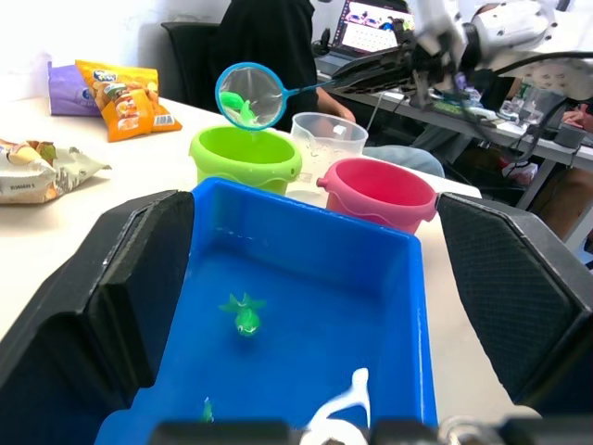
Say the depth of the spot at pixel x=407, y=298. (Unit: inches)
about 9.7 in
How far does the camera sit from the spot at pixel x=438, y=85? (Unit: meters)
about 0.354 m
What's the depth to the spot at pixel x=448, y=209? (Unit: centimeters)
about 9.3 cm
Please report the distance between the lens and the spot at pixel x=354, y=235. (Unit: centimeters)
about 31.1 cm
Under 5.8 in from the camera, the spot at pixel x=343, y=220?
no
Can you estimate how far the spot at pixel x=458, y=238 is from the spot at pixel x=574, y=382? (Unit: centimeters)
about 3.8 cm
